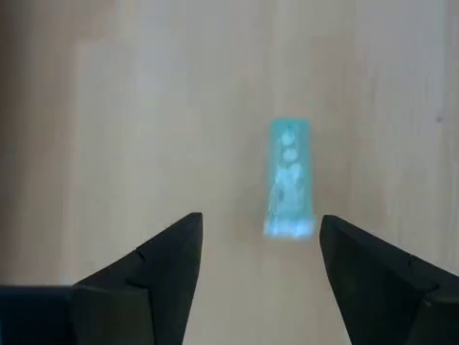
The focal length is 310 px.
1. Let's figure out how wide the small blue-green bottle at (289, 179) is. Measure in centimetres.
The small blue-green bottle at (289, 179): about 2.5 cm.
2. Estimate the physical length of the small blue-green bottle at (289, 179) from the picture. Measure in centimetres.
7.0 cm or so.
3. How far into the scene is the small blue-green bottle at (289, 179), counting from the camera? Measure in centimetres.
18.0 cm, roughly.
